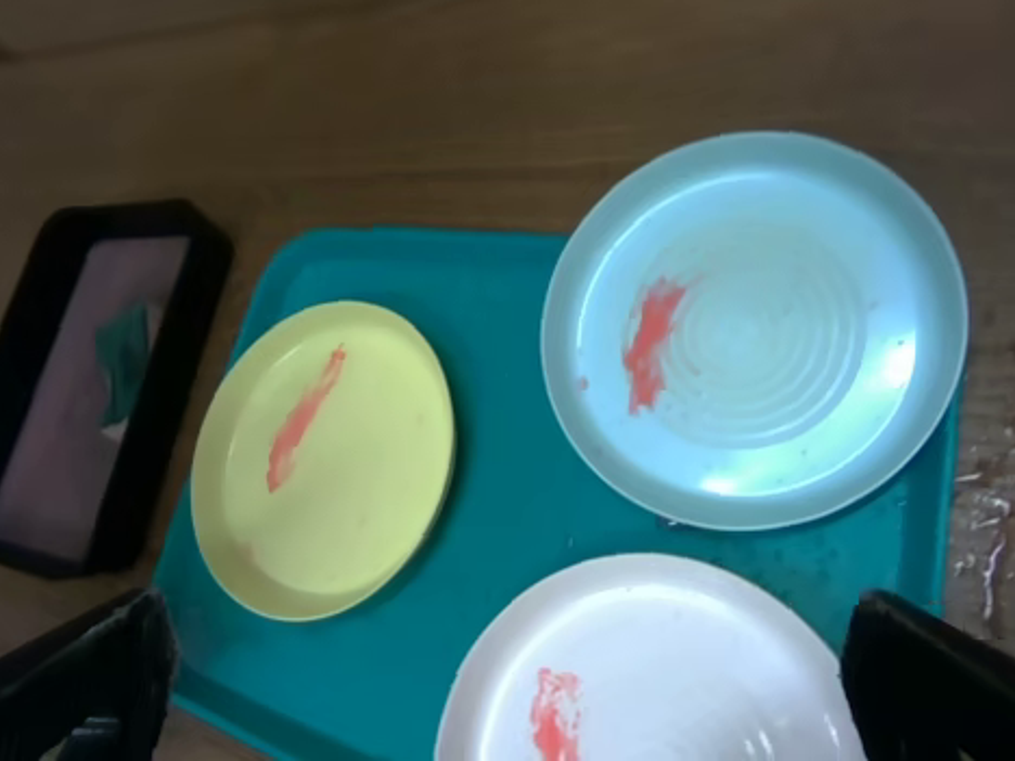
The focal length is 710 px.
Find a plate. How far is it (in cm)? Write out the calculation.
Location: (326, 436)
Edges: (249, 608), (395, 315)
Size in the image = √((395 - 249)² + (608 - 315)²) = 327 px
Actual size ≈ 18.7 cm
Depth = focal length × actual size / size in the image = 710 × 18.7 / 327 = 40.6 cm
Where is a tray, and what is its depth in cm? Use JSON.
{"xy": [326, 688], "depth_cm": 37.6}
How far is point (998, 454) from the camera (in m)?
0.288
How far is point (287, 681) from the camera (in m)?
0.387
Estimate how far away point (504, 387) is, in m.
0.391
